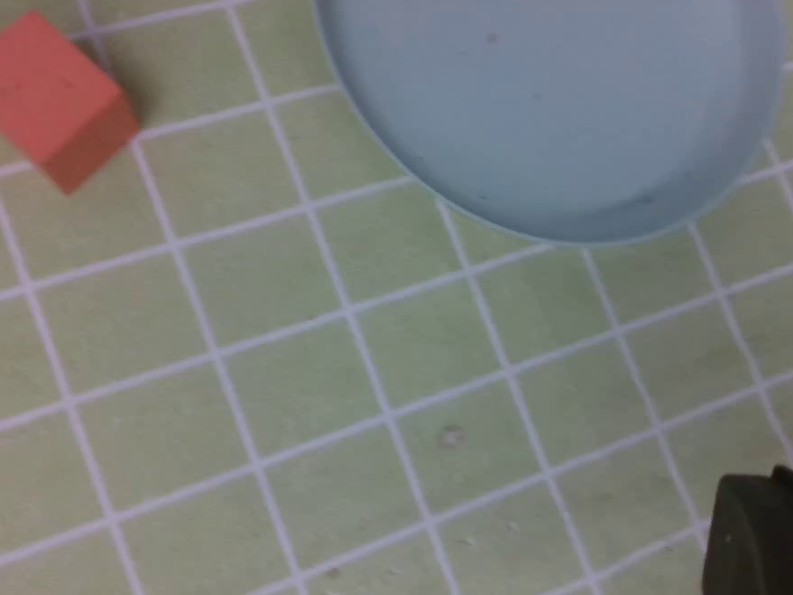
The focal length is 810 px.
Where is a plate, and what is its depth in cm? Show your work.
Position in the image: (574, 111)
Endpoints: (364, 120), (773, 120)
Span in pixels = 773 - 364 = 409 px
Physical span ≈ 15.8 cm
Distance from the camera = focal length * physical span / span in pixels = 810 * 15.8 / 409 = 31.3 cm
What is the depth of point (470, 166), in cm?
30.3
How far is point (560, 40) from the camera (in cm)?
32.0
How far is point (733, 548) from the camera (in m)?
0.103
